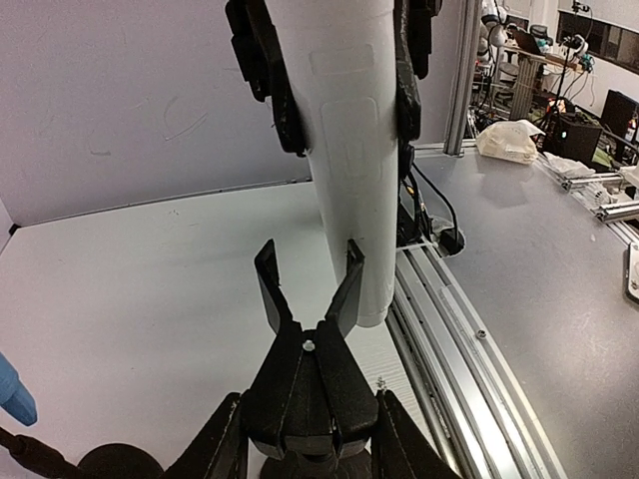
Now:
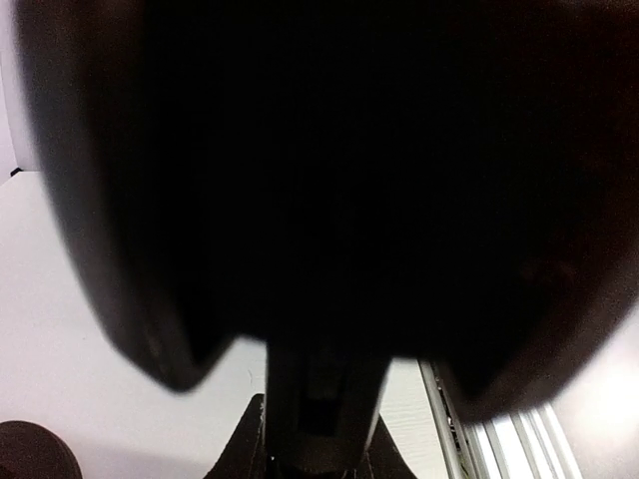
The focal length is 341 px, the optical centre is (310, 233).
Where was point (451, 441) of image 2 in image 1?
[422, 390]
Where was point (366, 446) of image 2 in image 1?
on the gripper
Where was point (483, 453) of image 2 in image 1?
[447, 396]
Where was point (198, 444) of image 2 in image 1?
hidden
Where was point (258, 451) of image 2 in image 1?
on the gripper
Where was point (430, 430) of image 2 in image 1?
[404, 384]
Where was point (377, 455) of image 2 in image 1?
on the gripper
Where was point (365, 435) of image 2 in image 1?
on the gripper
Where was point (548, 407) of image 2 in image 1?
[499, 354]
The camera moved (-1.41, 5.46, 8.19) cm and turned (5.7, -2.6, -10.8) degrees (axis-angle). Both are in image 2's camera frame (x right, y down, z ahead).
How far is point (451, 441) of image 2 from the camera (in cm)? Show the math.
Same point in image 1: (422, 390)
Lens distortion: too large to triangulate
Depth by eye ≈ 21.7 cm
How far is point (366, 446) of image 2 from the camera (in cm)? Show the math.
Same point in image 1: it moves with the camera, so can't triangulate
Depth by eye ≈ 6.1 cm
